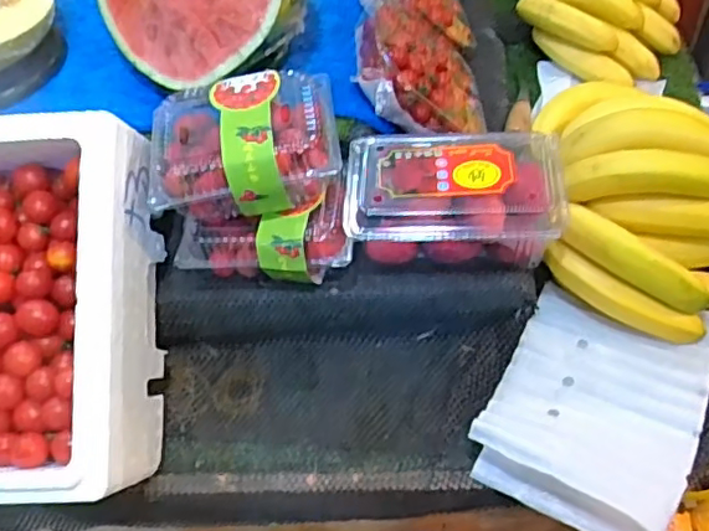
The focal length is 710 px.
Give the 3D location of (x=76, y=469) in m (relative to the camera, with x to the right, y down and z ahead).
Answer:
(-0.203, 0.149, 0.531)

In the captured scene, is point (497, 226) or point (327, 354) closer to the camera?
point (497, 226)

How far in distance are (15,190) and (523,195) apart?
42.2 centimetres

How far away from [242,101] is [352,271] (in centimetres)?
17.0

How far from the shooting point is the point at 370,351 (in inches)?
26.02

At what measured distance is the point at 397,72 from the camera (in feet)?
2.017

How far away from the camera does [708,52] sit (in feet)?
6.442

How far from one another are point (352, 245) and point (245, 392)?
0.589 ft

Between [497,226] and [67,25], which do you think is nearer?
[497,226]

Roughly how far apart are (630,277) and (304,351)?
30.0cm

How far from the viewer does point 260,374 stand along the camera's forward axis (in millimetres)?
664

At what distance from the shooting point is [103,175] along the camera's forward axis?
55.6 cm

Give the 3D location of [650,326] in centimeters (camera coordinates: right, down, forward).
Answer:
(24.6, 5.1, 57.7)

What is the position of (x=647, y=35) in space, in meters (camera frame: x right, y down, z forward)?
(0.344, -0.270, 0.814)

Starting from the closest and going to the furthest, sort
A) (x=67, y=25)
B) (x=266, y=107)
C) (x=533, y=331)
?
(x=266, y=107), (x=533, y=331), (x=67, y=25)

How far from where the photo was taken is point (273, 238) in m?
0.578

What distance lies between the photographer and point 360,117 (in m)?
0.636

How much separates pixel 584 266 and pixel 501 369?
115 millimetres

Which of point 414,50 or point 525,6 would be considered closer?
point 414,50

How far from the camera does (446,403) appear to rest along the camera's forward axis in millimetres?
614

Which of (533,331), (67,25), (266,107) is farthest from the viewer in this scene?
(67,25)

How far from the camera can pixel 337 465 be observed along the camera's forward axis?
0.604 m

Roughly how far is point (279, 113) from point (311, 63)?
0.110m
